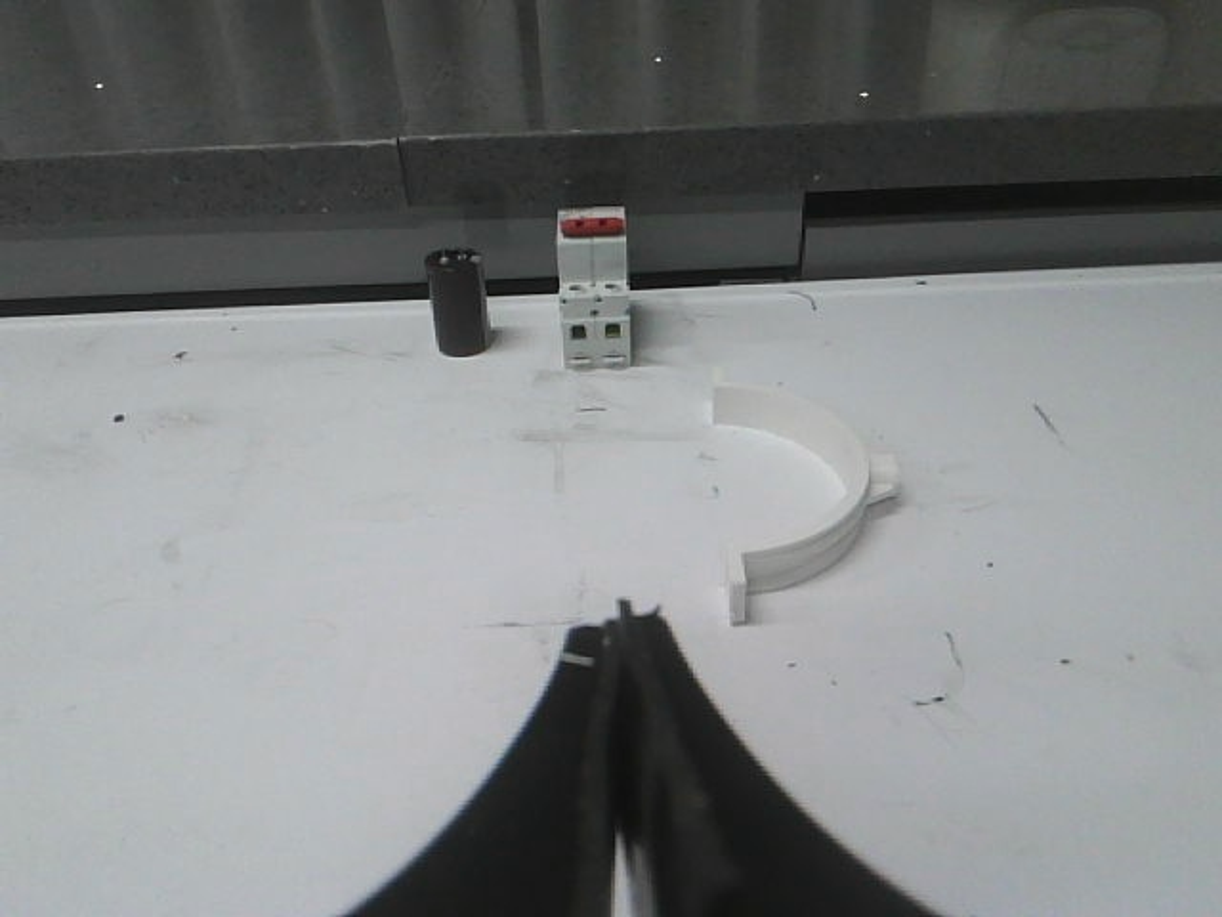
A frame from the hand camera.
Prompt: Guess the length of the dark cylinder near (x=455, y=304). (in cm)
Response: 5.6 centimetres

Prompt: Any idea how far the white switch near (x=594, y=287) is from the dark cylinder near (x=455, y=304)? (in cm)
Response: 7.5 centimetres

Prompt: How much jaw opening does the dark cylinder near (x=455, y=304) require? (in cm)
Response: 2.8 centimetres

